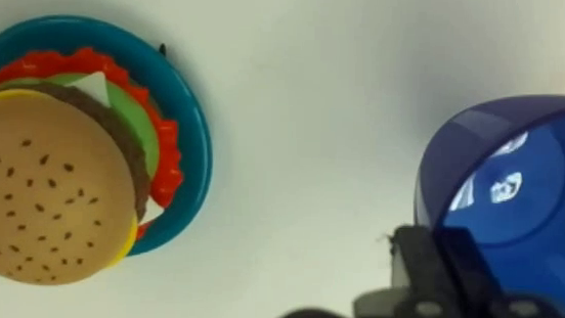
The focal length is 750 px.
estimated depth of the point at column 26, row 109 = 230 mm
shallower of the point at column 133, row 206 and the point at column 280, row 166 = the point at column 133, row 206
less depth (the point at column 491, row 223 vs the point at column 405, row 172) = the point at column 491, row 223
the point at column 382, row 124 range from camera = 277 mm
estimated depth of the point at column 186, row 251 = 310 mm
